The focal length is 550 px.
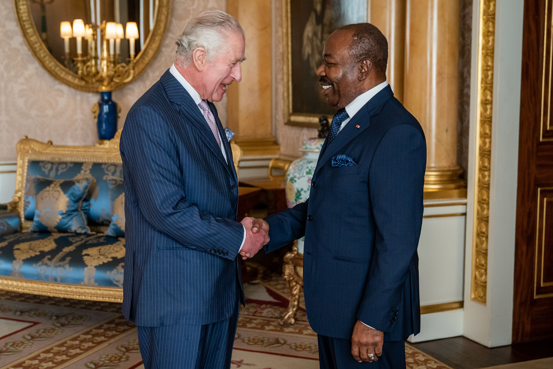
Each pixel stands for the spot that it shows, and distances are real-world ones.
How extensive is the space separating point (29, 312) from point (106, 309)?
0.54 m

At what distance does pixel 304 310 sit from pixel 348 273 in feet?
7.95

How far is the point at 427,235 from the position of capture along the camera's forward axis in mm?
3377

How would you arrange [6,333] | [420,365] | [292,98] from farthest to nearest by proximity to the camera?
[292,98]
[6,333]
[420,365]

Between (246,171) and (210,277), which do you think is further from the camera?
(246,171)

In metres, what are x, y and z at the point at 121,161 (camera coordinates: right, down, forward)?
(-1.23, -0.18, 4.34)

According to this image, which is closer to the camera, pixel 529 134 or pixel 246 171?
pixel 529 134

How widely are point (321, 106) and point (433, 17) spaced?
179cm

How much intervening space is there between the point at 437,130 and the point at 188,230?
7.56ft

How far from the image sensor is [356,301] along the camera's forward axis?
1.70 metres

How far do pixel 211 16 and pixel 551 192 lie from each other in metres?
2.56

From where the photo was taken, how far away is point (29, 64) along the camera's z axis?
5.34 m

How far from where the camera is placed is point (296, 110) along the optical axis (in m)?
5.54

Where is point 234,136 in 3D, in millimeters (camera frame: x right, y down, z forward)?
(-472, -541, 6148)

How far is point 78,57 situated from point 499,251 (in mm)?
4079

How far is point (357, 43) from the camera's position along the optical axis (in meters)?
1.68

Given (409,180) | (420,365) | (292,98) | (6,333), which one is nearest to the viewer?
(409,180)

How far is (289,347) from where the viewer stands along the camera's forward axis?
3324 mm

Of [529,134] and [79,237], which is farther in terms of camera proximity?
[79,237]

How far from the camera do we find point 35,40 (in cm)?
524

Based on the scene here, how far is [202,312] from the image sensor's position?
1.74 m

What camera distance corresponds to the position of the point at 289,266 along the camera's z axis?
3748 mm

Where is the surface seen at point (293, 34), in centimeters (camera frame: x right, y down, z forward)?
(17, -149, 544)
